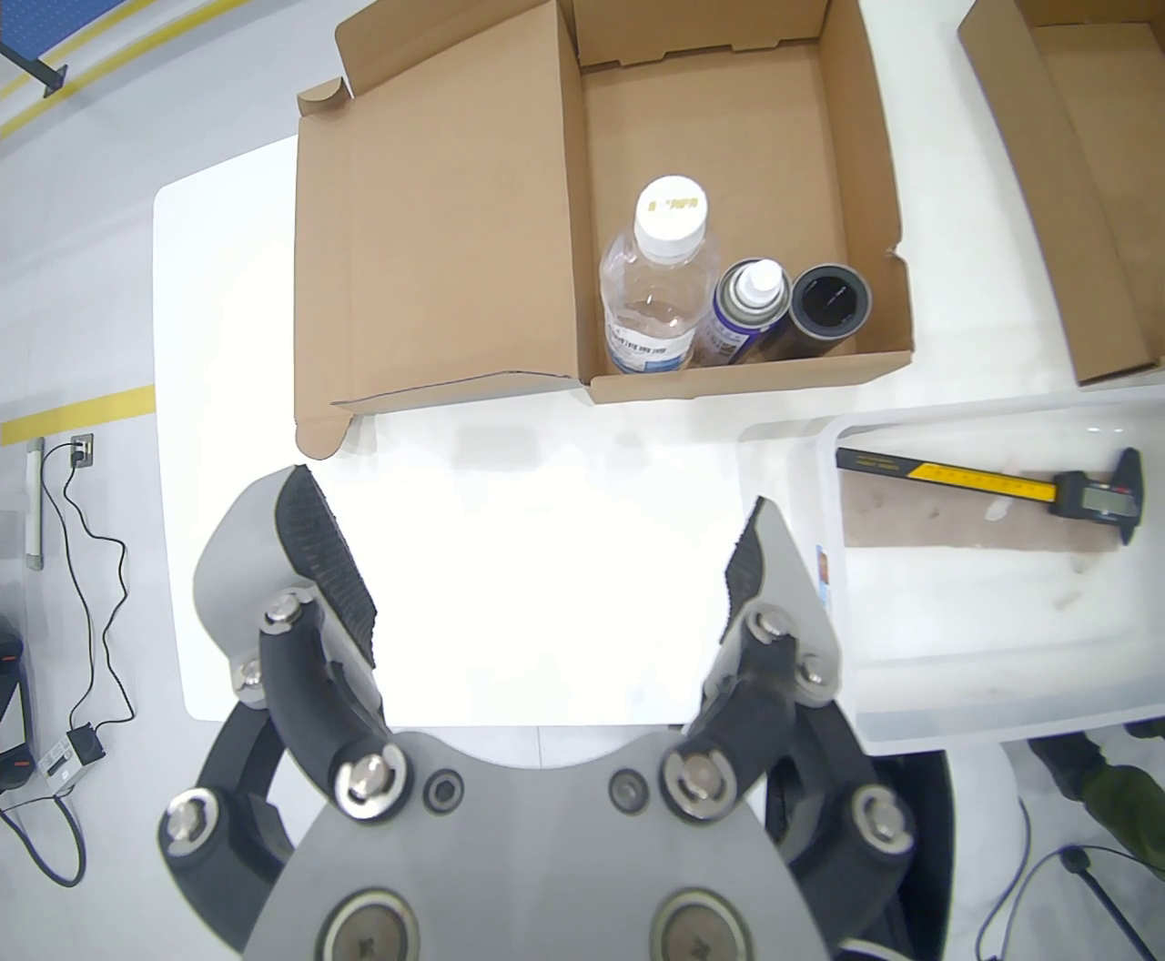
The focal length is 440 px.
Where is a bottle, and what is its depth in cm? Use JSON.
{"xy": [656, 290], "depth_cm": 22.0}
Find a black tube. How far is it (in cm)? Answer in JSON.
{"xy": [830, 304], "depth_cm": 28.1}
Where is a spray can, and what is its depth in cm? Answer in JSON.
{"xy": [750, 310], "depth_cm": 25.2}
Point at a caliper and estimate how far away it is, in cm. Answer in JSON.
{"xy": [1000, 484], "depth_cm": 30.2}
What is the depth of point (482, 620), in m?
0.39
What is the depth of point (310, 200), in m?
0.40
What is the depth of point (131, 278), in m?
1.42
